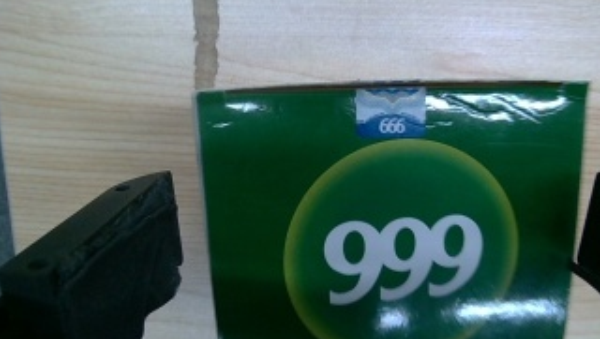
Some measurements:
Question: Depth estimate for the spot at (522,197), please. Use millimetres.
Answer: About 88 millimetres

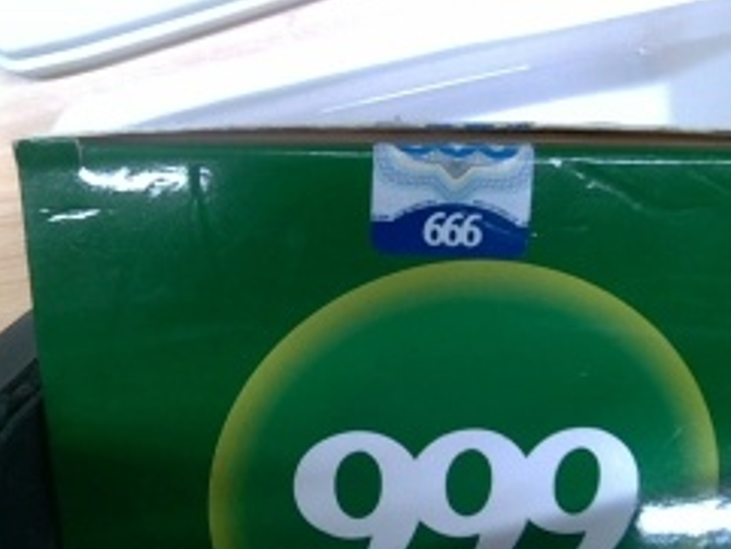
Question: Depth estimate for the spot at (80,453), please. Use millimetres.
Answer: About 70 millimetres

